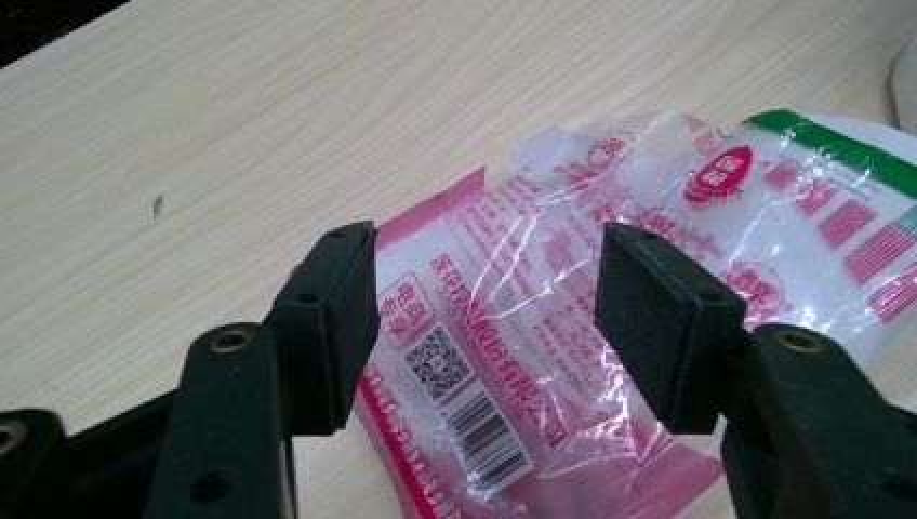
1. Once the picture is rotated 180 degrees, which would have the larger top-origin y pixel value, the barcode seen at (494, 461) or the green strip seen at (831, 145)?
the green strip
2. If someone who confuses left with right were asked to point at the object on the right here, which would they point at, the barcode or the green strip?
the barcode
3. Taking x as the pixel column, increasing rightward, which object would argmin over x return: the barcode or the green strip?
the barcode
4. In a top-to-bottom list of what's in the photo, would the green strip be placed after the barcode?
no
